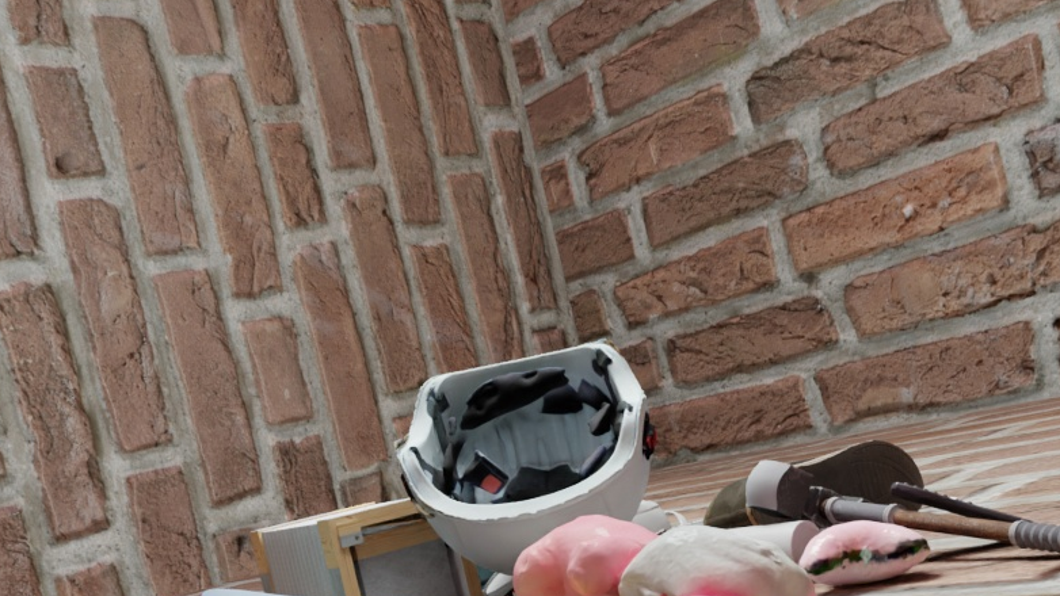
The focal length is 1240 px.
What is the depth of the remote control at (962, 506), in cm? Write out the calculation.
Edge pixels: (891, 483), (1018, 521)
True span across the line of sight ≈ 11.1 cm
Apparent span = √((1018 − 891)² + (521 − 483)²) = 133 px
Depth = focal length × true span ÷ apparent span = 1240 × 11.1 ÷ 133 = 103.5 cm
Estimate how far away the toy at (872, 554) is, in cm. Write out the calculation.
Edge pixels: (799, 559), (928, 544)
True span across the line of sight ≈ 10.5 cm
Apparent span = √((928 − 799)² + (559 − 544)²) = 130 px
Depth = focal length × true span ÷ apparent span = 1240 × 10.5 ÷ 130 = 100.2 cm
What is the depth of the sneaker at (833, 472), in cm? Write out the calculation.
Edge pixels: (704, 514), (922, 476)
True span across the line of sight ≈ 23.5 cm
Apparent span = √((922 − 704)² + (514 − 476)²) = 221 px
Depth = focal length × true span ÷ apparent span = 1240 × 23.5 ÷ 221 = 131.9 cm
